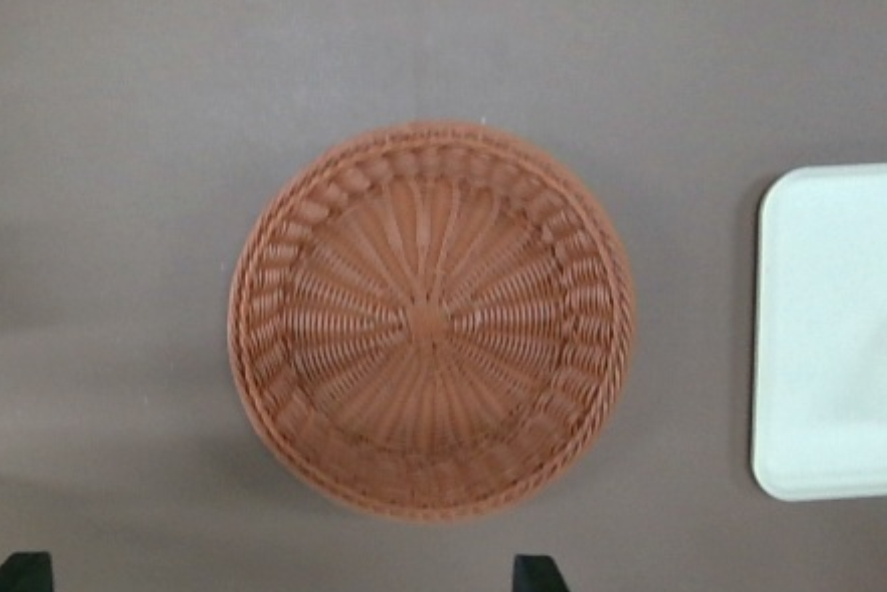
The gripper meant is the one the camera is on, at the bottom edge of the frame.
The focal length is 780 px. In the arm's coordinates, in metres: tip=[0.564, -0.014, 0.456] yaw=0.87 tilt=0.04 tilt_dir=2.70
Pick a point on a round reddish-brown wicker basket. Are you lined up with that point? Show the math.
Round reddish-brown wicker basket: pixel (429, 331)
Where the gripper would land: (333, 309)
Gap right in the picture ≈ 0.074 m
Gap up in the picture ≈ -0.018 m
Picture right, in the arm's axes = (cos(yaw), sin(yaw)) = (cos(0.87), sin(0.87)) = (0.645, 0.764)
Picture up, in the arm's axes = (-sin(yaw), cos(yaw)) = (-0.764, 0.645)
Move = gap right * picture right + gap up * picture up = 0.074 * (0.645, 0.764) + (-0.018) * (-0.764, 0.645) = (0.061, 0.045) m
Target = tip + move = (0.564, -0.014) + (0.061, 0.045) = (0.625, 0.031) m
Distance to move = sqrt(0.061^2 + 0.045^2) = 0.076 m
Lined up (within 0.02 m)? 0.076 >= 0.02, so no
